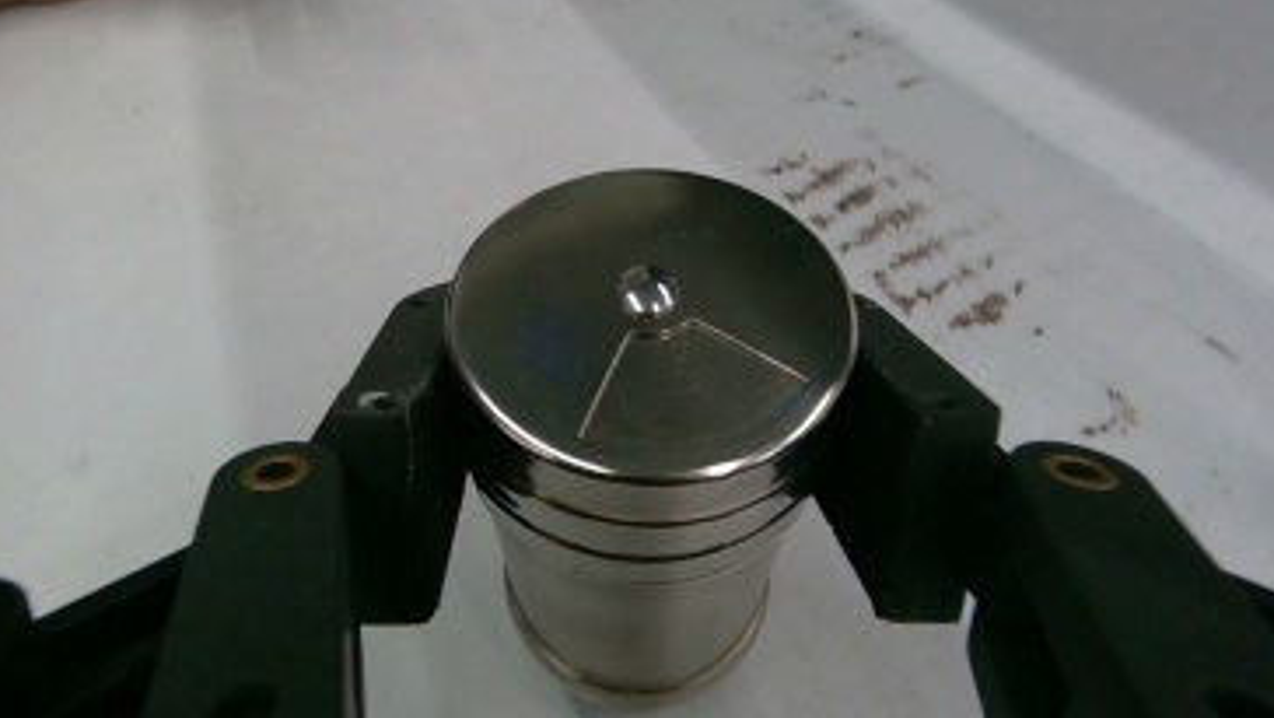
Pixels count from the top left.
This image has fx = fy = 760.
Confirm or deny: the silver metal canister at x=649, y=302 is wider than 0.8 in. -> yes
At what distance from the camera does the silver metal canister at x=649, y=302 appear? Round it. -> 3 in
